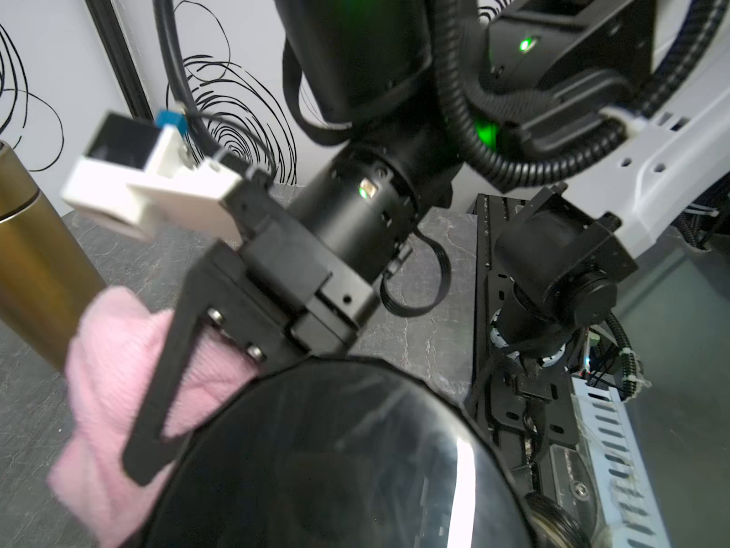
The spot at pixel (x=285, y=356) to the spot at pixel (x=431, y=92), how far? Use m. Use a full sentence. Measured in 3D, the distance from the spot at pixel (x=285, y=356) to the spot at pixel (x=431, y=92) is 0.122 m.
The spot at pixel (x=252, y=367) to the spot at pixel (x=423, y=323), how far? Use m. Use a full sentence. Measured in 3D, the distance from the spot at pixel (x=252, y=367) to the spot at pixel (x=423, y=323) is 0.270 m.
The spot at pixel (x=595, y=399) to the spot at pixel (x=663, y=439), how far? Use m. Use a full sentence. Measured in 3D, the distance from the spot at pixel (x=595, y=399) to the spot at pixel (x=663, y=439) is 0.051 m.
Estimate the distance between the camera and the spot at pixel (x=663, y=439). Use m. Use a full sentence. From the viewpoint of this photo, the spot at pixel (x=663, y=439) is 0.286 m away.
